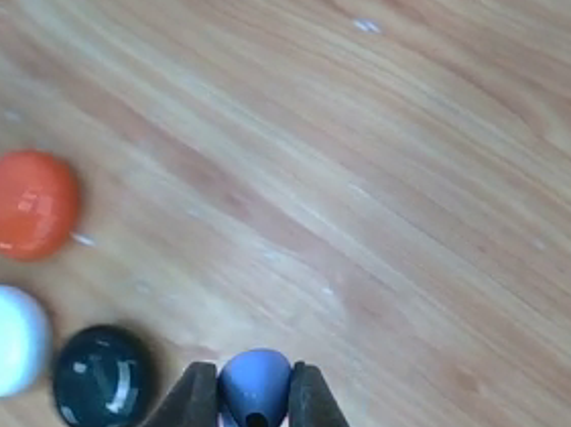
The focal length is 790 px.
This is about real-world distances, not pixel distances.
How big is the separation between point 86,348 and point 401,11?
18.5 cm

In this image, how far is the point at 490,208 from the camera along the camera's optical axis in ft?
0.963

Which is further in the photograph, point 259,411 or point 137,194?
point 137,194

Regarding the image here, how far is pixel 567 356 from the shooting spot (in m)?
0.278

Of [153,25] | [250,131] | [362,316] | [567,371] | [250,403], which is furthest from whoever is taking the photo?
[153,25]

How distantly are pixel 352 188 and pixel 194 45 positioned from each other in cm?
9.4

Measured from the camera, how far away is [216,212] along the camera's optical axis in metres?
0.331

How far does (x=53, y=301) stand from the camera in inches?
13.90

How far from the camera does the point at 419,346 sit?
0.972 ft

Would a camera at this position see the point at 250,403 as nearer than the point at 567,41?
Yes

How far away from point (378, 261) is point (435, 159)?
44mm

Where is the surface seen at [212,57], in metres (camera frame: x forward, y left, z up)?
(0.339, 0.031, 0.065)

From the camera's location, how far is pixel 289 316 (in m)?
0.315

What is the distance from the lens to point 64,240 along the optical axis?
0.344 metres

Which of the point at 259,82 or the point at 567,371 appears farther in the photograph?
the point at 259,82

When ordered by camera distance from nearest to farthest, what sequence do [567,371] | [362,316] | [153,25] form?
[567,371]
[362,316]
[153,25]

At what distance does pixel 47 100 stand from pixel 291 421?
0.285 metres

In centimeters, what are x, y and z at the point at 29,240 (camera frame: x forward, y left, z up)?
(33.8, 10.9, -1.2)

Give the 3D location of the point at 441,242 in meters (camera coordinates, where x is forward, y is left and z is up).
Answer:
(0.298, -0.059, -0.012)

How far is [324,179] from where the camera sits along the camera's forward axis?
0.316 m

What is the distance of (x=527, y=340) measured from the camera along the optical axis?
11.17 inches

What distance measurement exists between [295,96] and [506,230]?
10.0 centimetres

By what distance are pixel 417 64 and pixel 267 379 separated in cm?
20.2
